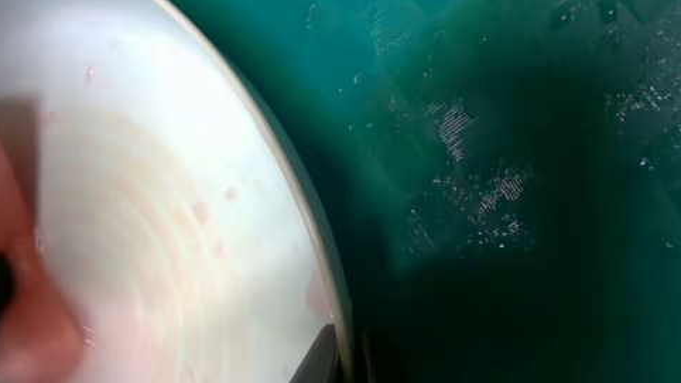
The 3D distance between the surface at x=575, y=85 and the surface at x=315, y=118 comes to 0.051 metres.
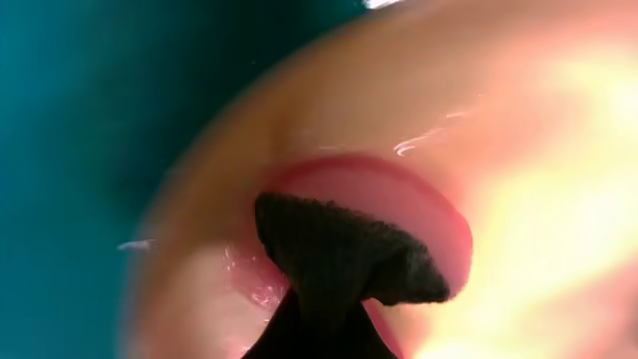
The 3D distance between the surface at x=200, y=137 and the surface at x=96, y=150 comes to 0.027 metres.
